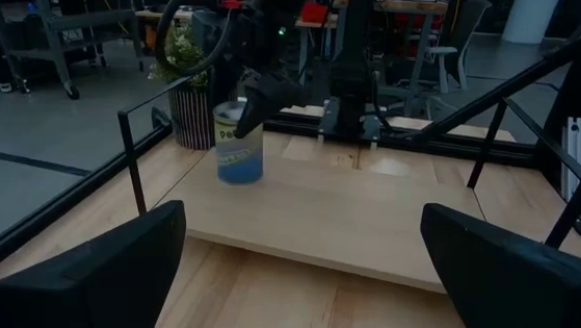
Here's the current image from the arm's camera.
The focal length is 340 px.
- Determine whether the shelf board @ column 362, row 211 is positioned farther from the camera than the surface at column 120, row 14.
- No.
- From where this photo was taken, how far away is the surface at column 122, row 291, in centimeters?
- Maybe 7 centimeters.
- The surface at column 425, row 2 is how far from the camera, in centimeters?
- It's roughly 230 centimeters from the lens.
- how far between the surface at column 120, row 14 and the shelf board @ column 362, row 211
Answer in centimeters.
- Around 406 centimeters.
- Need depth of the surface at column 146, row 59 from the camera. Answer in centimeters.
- It's roughly 457 centimeters from the lens.
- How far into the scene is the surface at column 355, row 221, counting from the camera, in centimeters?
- Its depth is about 41 centimeters.
